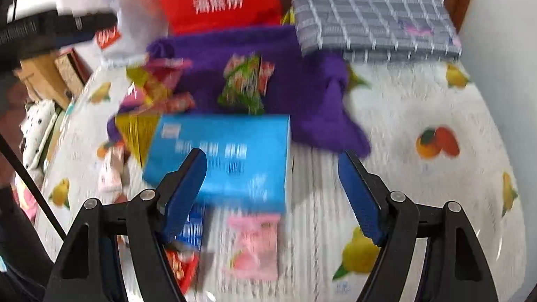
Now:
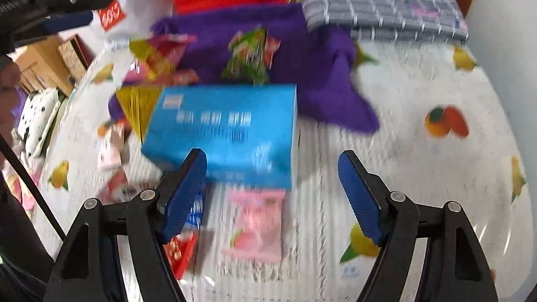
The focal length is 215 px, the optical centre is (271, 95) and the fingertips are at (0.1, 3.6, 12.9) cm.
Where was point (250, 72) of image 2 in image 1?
[245, 101]
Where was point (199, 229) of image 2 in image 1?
[200, 251]
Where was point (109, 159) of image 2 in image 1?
[110, 181]
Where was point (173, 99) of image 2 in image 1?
[171, 128]
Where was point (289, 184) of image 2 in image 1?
[284, 209]
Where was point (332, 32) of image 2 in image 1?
[326, 57]
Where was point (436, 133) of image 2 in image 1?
[428, 155]
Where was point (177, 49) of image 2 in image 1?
[173, 74]
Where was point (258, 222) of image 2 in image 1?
[255, 246]
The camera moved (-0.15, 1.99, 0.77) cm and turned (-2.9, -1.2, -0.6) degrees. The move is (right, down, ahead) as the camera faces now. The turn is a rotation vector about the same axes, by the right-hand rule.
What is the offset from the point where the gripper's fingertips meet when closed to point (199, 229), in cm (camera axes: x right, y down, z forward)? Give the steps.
Match in image 1: (200, 251)
Lens distortion: too large to triangulate
Depth ≈ 18.1 cm
Right of the camera ≈ -7.4 cm
Down from the camera ≈ 13.8 cm
From the fingertips = (right, down, depth) - fingertips = (-7.4, 13.8, 18.1) - (0.1, 3.6, 12.9) = (-7.5, 10.2, 5.2) cm
Between the fingers? no
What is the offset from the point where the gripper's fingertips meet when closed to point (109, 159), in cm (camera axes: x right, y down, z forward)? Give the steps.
Match in image 1: (110, 181)
Lens distortion: too large to triangulate
Depth ≈ 22.5 cm
Right of the camera ≈ -22.5 cm
Down from the camera ≈ 8.8 cm
From the fingertips = (right, down, depth) - fingertips = (-22.5, 8.8, 22.5) - (0.1, 3.6, 12.9) = (-22.6, 5.2, 9.6) cm
Between the fingers? no
